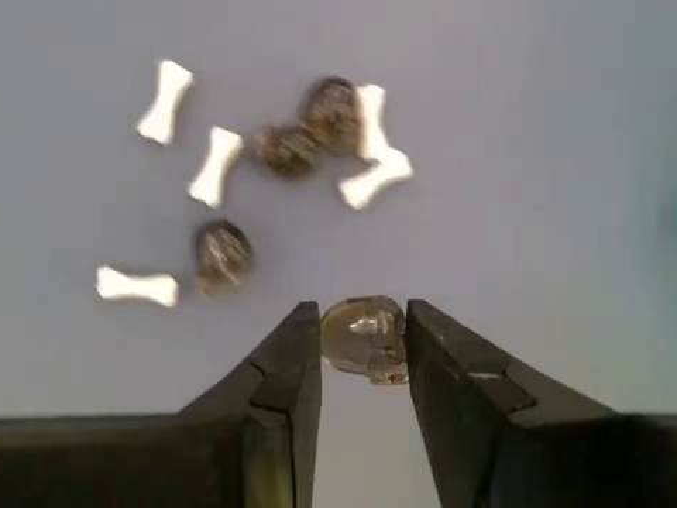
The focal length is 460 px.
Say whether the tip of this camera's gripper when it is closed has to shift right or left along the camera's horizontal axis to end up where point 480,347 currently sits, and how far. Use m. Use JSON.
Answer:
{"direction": "right", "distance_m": 0.020}

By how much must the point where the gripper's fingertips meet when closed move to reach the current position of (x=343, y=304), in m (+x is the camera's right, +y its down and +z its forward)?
(-0.004, -0.007, 0.001)

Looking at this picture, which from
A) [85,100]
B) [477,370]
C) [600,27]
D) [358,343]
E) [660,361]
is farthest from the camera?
[660,361]

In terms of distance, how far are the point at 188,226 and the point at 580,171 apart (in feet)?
0.473

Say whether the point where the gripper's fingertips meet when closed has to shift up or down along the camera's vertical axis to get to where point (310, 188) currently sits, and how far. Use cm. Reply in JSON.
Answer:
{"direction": "up", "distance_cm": 4.1}

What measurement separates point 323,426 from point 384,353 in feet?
0.248

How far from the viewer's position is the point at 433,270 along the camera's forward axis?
0.170 m

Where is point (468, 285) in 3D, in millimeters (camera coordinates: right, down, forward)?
(48, 12, 173)

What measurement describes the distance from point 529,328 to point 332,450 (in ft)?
0.291

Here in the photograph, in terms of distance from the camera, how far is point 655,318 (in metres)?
0.191

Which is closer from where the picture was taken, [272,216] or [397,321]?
[397,321]

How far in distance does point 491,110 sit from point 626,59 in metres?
0.057

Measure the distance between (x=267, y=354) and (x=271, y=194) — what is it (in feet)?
0.283

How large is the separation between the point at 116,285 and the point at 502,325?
0.458 feet

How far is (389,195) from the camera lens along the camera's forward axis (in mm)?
163

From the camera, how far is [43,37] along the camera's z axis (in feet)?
0.444

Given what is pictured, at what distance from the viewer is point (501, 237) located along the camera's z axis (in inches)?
6.82

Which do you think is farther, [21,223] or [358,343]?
[21,223]

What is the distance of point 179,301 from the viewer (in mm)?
154

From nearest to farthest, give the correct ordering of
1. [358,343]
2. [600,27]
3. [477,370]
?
[477,370] < [358,343] < [600,27]

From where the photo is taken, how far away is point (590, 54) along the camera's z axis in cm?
17.1

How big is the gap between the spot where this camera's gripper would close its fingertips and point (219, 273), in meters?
0.056

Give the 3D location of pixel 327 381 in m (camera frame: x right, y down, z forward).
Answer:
(-0.004, 0.046, 0.167)

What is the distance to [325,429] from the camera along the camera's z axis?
170 millimetres

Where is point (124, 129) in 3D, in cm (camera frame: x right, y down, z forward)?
(-6.8, -4.0, 14.3)

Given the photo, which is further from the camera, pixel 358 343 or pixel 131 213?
pixel 131 213

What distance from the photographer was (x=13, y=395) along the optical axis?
0.482 feet
